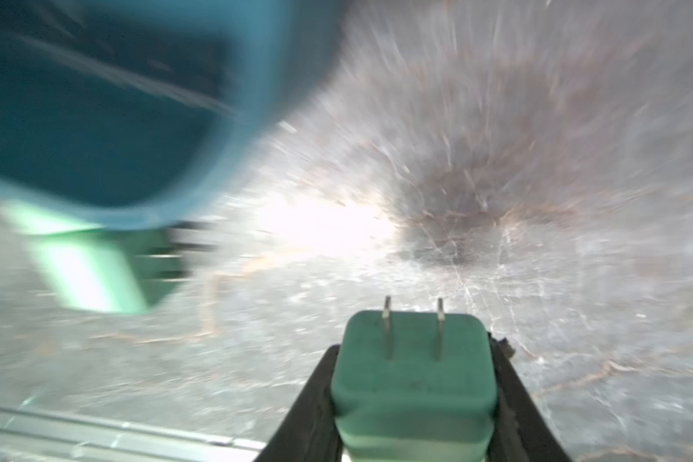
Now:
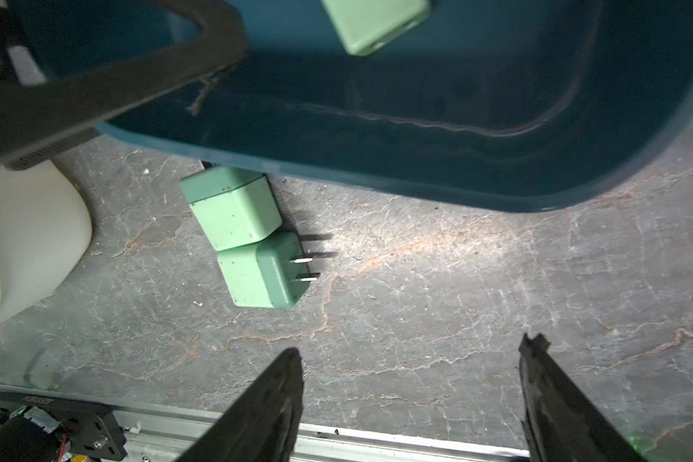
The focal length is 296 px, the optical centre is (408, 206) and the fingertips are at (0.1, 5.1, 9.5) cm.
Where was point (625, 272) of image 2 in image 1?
[559, 298]
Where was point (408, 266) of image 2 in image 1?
[308, 271]
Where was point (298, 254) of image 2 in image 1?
[157, 247]
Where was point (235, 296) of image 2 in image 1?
[72, 295]
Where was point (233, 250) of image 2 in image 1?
[63, 236]
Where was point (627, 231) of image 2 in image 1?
[566, 253]
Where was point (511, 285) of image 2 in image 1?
[429, 302]
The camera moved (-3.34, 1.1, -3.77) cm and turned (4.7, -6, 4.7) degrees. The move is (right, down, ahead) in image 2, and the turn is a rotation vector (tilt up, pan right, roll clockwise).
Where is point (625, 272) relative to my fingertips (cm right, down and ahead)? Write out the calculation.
In image 1: (559, 298)
Lens distortion: small
Without the rotation = (559, 298) rotated by (-4.7, 6, -4.7) degrees = (615, 317)
Parallax in y = 317 - 272 = 45 px
Pixels from centre = 317 - 206 = 111 px
Depth = (focal length * move down - pixels from centre * move ahead) / parallax = (296 * 1.1 - 111 * (-3.77)) / 45 = (325.6 - (-418.47)) / 45 = 744.07 / 45 = 16.5 cm
Right of the camera ≈ 12.1 cm
Down from the camera ≈ 3.4 cm
Offset = (right, down, depth) - fingertips = (12.1, 3.4, 16.5) - (0.1, 5.1, 9.5) = (12.0, -1.7, 7.0) cm
If I closed now, would that point be between the fingertips? no
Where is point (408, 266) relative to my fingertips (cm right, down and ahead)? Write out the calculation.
In image 1: (308, 271)
Lens distortion: small
Without the rotation = (308, 271) rotated by (-4.7, 6, -4.7) degrees = (346, 301)
Parallax in x = 346 - 408 = -62 px
Pixels from centre = 346 - 408 = -62 px
Depth = (focal length * move right - pixels from centre * move ahead) / parallax = (296 * (-3.34) - (-62) * (-3.77)) / (-62) = (-988.64 - 233.74) / (-62) = -1222.38 / (-62) = 19.7 cm
Right of the camera ≈ 0.0 cm
Down from the camera ≈ 3.8 cm
Offset = (right, down, depth) - fingertips = (0.0, 3.8, 19.7) - (0.1, 5.1, 9.5) = (-0.1, -1.3, 10.2) cm
If I closed now, would that point be between the fingertips? no
